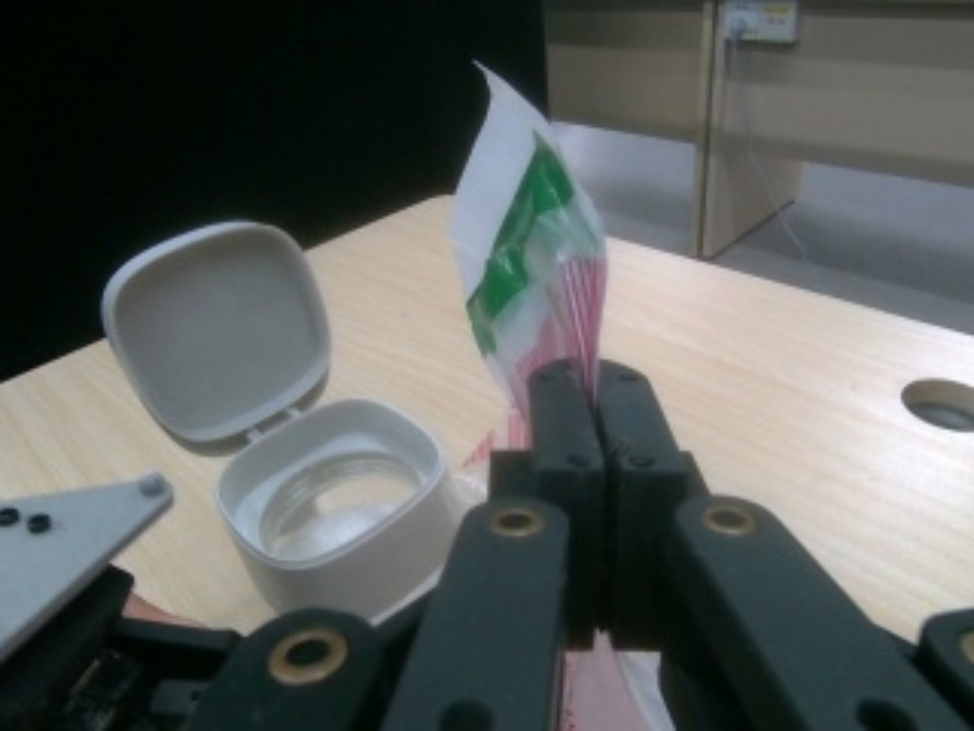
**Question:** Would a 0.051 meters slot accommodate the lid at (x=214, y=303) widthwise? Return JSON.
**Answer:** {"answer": false}

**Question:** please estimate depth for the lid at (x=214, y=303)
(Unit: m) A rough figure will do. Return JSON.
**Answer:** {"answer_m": 0.24}

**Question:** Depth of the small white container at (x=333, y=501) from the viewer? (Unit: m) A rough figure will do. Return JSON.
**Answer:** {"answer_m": 0.27}

